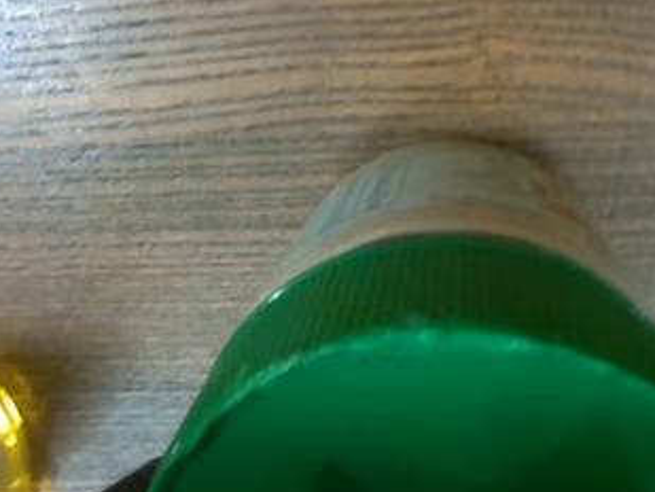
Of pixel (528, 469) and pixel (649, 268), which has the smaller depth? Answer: pixel (528, 469)
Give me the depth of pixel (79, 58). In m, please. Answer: about 0.146 metres
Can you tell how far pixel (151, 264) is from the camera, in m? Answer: about 0.159 metres
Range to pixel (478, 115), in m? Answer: about 0.135 metres
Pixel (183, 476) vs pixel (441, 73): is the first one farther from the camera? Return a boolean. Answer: false
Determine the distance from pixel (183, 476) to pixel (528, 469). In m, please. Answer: about 0.032 metres
